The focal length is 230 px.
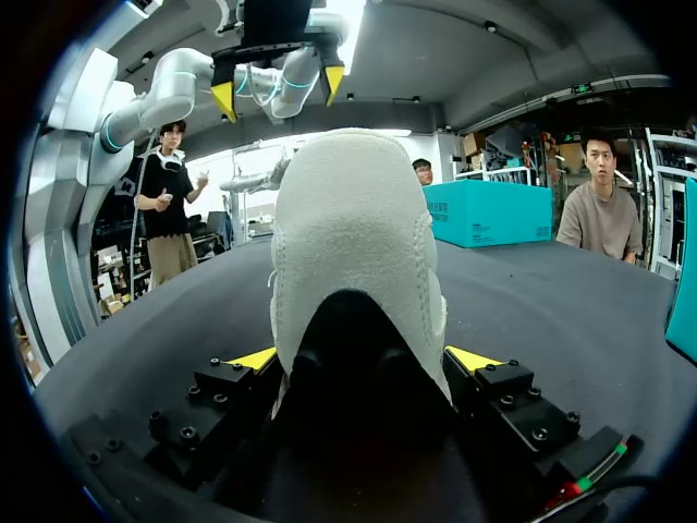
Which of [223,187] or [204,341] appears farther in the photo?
[223,187]

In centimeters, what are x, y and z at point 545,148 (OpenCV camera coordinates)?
(251.1, -167.3, 213.6)

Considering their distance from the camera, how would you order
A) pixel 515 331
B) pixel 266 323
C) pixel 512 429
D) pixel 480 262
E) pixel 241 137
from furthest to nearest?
pixel 241 137 > pixel 480 262 > pixel 266 323 > pixel 515 331 > pixel 512 429

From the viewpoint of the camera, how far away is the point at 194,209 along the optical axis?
13.791 ft

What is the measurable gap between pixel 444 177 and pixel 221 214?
456.9 centimetres

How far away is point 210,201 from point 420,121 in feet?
17.218

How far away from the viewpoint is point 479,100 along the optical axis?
3095 millimetres

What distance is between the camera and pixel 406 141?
4677 mm

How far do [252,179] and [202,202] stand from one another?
390.1cm

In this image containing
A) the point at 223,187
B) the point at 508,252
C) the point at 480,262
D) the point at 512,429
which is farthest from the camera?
the point at 223,187

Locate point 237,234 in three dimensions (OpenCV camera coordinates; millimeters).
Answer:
(-1234, -323, 1954)

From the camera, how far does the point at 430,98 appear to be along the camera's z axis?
412.9 centimetres

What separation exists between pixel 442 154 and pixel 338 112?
8.444 feet

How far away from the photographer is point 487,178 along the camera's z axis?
3.518 meters

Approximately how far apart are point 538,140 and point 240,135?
226.02 inches

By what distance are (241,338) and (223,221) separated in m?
2.563

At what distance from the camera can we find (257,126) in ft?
13.161

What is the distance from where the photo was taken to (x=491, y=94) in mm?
2705

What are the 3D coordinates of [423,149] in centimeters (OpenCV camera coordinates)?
(134.6, -277.7, 475.3)

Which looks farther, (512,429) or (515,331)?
(515,331)

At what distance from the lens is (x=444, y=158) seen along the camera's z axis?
4688 mm

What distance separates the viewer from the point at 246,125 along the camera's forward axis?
3949 millimetres

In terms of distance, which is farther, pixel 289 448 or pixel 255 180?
pixel 255 180
